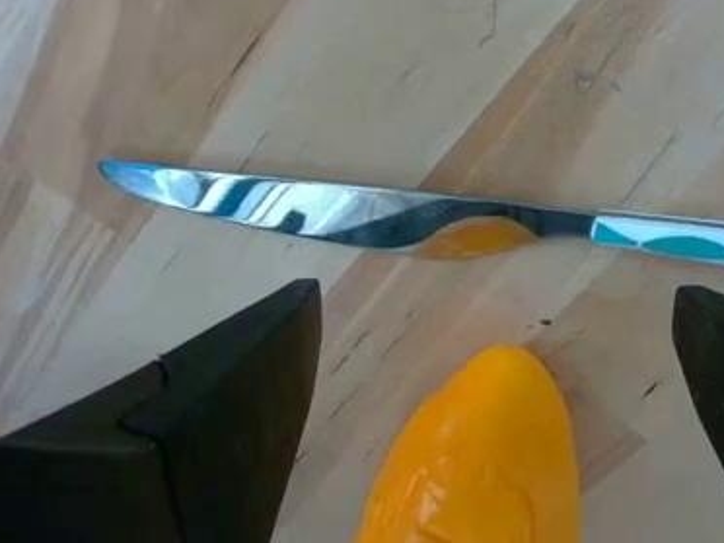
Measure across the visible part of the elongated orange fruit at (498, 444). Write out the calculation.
Physical span ≈ 4.1 cm
Endpoints: (392, 444), (575, 444)
Apparent span = 575 - 392 = 183 px
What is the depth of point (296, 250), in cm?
15.2
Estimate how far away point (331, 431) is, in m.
0.17
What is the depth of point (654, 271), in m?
0.15
